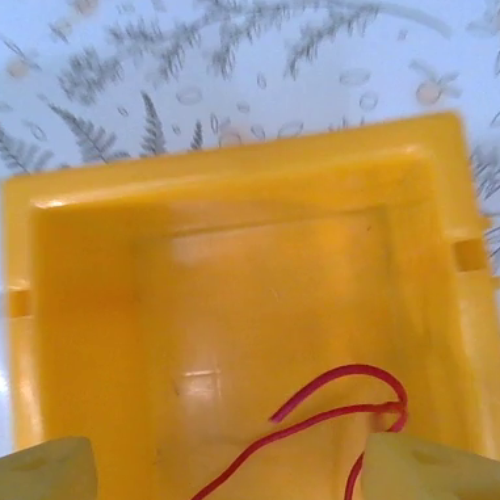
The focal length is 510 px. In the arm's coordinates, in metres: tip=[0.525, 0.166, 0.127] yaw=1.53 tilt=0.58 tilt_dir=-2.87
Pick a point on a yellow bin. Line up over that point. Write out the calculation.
Yellow bin: pixel (188, 285)
Where the gripper would land: (281, 385)
Error right in the picture ≈ -0.036 m
Error up in the picture ≈ 0.040 m
Picture right, in the arm's axes = (cos(yaw), sin(yaw)) = (cos(1.53), sin(1.53)) = (0.041, 0.999)
Picture up, in the arm's axes = (-sin(yaw), cos(yaw)) = (-0.999, 0.041)
Move = error right × picture right + error up × picture up = -0.036 × (0.041, 0.999) + 0.040 × (-0.999, 0.041) = (-0.041, -0.034) m
New position = tip + move = (0.525, 0.166) + (-0.041, -0.034) = (0.484, 0.132) m
Distance to move = √((-0.041)² + (-0.034)²) = 0.053 m
Lined up before the move (within 0.02 m)? 0.053 ≥ 0.02, so no
